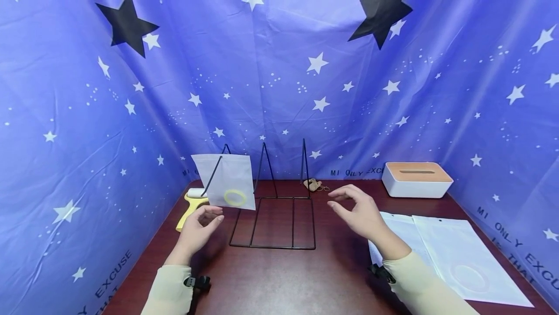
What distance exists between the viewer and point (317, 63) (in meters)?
0.516

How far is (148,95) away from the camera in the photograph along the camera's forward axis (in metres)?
0.627

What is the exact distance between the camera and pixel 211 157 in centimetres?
55.9

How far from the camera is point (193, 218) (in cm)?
52.5

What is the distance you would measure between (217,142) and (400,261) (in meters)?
0.636

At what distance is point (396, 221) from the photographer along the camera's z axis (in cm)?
63.4

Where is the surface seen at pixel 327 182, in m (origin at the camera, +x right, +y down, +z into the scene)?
(0.244, 0.132, 0.975)

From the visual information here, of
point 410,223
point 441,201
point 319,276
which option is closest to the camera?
point 319,276

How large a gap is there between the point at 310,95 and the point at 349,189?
0.987ft

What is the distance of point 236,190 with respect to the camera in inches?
25.11

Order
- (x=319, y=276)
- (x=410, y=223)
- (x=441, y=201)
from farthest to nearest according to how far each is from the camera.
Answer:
(x=441, y=201)
(x=410, y=223)
(x=319, y=276)

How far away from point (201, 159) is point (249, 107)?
0.727 feet

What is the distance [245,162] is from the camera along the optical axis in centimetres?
55.9

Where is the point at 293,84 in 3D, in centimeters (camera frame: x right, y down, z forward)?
(4.6, -22.1, 55.4)

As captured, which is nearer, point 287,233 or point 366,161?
point 287,233

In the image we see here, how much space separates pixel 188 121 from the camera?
0.694 m

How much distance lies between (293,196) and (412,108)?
0.499 metres

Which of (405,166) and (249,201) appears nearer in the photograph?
(249,201)

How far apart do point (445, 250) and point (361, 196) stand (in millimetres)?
333

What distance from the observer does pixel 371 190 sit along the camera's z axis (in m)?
0.784

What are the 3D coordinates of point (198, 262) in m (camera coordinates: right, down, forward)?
(-0.220, 0.324, 0.571)

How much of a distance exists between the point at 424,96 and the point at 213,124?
2.179 ft

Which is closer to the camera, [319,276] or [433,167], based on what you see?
[319,276]
